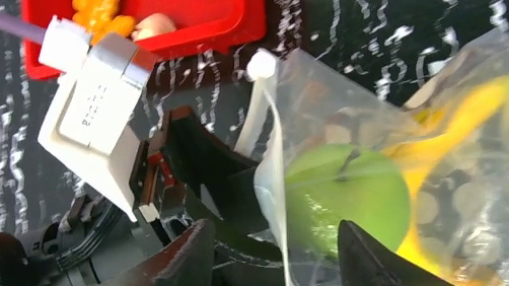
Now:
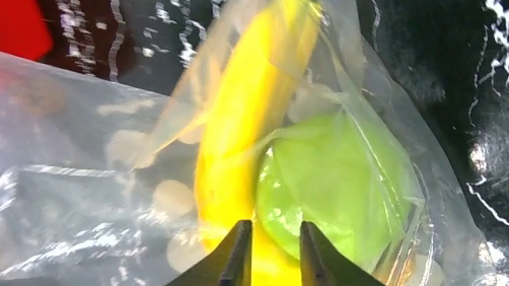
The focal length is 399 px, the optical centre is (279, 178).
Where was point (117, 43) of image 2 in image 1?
[324, 53]
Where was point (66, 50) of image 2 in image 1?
[275, 45]
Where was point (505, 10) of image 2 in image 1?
out of view
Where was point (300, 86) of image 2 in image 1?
[490, 136]
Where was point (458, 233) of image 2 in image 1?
out of view
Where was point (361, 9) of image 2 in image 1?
out of view
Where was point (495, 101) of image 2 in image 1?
out of view
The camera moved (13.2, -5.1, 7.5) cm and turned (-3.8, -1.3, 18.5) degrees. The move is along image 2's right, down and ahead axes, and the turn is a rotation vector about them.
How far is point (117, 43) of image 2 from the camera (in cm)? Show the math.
Same point in image 1: (324, 53)
Lens distortion: small
With the camera's turn undone = (324, 53) rotated by (3.8, 1.3, -18.5) degrees = (287, 14)
Shift in x = 287 − 117 = 170 px
Pixels from centre = 287 − 279 = 8 px
Depth = (focal length × move right − pixels from centre × move ahead) ÷ shift = (399 × 13.2 − 8 × 7.5) ÷ 170 = (5266.8 − 60) ÷ 170 = 5206.8 ÷ 170 = 30.6 cm
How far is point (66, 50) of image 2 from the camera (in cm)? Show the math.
Same point in image 1: (275, 45)
Lens distortion: small
With the camera's turn undone = (275, 45) rotated by (3.8, 1.3, -18.5) degrees = (237, 22)
Shift in x = 237 − 66 = 171 px
Pixels from centre = 237 − 279 = -42 px
Depth = (focal length × move right − pixels from centre × move ahead) ÷ shift = (399 × 13.2 − (-42) × 7.5) ÷ 171 = (5266.8 − (-315)) ÷ 171 = 5581.8 ÷ 171 = 32.6 cm
